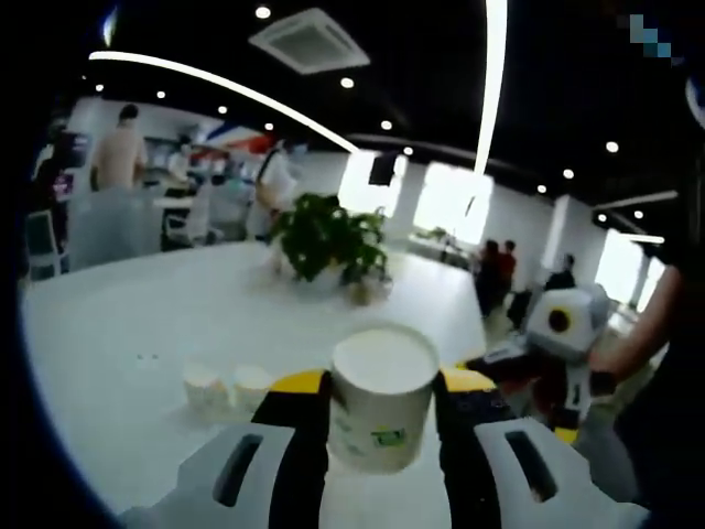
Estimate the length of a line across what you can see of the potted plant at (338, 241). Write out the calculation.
Real size ≈ 34.8 cm
Edges: (272, 230), (381, 248)
Size in pixels = √((381 - 272)² + (248 - 230)²) = 110 px
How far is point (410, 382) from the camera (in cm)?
9.2
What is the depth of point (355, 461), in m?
0.101
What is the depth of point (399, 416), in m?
0.092
